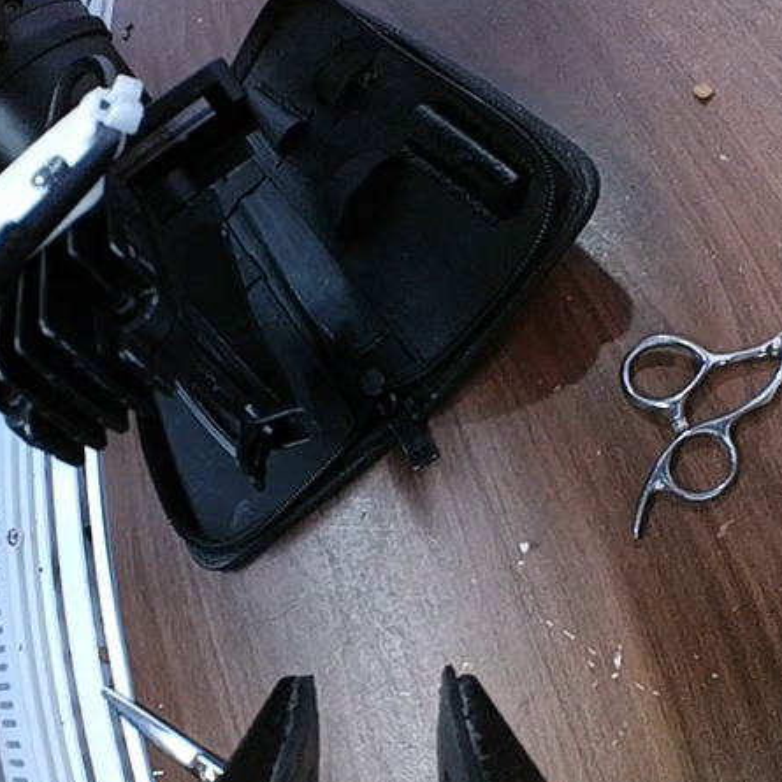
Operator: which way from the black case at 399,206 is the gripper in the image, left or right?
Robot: left
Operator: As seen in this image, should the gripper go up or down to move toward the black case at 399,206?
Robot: up
